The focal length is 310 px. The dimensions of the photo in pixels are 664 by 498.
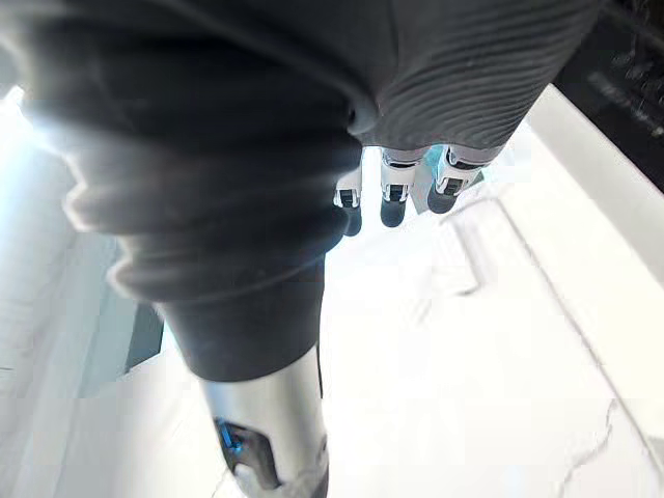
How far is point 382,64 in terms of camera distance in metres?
0.061

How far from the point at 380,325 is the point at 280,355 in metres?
0.554

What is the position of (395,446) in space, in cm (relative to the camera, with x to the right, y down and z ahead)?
(11.2, 29.3, 50.1)

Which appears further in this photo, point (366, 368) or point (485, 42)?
point (366, 368)

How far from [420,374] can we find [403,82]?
0.521 metres

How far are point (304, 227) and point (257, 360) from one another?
29 mm

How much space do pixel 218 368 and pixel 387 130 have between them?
3.03 inches

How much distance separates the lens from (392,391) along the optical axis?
1.764 feet

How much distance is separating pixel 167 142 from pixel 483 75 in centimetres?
7.1

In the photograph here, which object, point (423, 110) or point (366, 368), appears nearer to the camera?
point (423, 110)

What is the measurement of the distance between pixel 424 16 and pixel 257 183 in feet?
0.141

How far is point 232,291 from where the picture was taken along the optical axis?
5.8 centimetres

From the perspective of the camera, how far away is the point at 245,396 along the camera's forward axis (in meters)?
0.065

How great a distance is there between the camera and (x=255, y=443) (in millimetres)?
69

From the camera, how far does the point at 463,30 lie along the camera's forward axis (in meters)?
0.062

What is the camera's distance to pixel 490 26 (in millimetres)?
62

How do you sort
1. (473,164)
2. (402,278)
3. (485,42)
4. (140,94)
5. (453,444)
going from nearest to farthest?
(140,94)
(485,42)
(473,164)
(453,444)
(402,278)

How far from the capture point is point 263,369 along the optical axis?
0.064 metres

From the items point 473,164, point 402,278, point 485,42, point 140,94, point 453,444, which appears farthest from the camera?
point 402,278

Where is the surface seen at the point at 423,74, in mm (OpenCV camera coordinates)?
(22, -42, 70)

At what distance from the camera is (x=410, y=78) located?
7.1 centimetres

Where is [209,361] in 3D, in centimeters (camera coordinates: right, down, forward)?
(-2.4, 2.0, 6.4)
